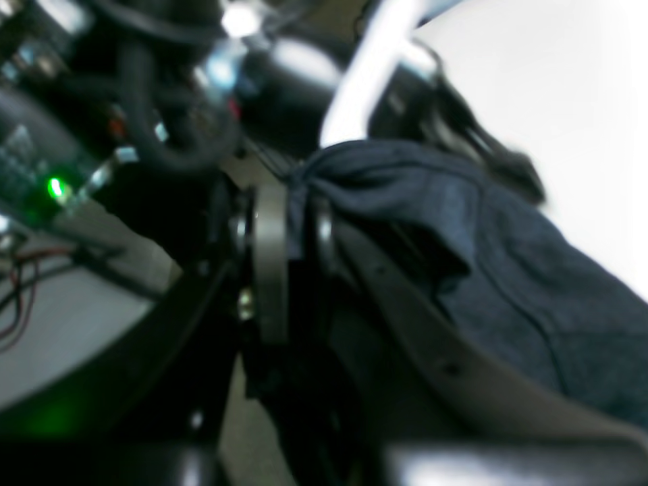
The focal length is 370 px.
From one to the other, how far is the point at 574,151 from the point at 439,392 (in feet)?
0.842

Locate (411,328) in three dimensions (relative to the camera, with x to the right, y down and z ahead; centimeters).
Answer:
(1.5, 1.5, 6.8)

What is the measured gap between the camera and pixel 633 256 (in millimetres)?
211

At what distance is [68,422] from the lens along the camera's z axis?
0.144ft

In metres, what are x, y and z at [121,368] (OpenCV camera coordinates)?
(-0.032, 0.020, 0.055)

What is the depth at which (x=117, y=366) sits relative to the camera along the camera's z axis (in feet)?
0.182

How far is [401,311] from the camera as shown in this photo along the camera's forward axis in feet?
0.236

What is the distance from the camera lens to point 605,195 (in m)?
0.231

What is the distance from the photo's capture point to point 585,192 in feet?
0.777

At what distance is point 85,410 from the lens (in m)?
0.046

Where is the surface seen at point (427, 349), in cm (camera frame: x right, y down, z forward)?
(1.7, 1.8, 6.2)

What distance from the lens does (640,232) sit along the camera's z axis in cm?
21.4

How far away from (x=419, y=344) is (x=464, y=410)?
0.047 ft

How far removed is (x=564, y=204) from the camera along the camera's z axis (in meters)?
0.240
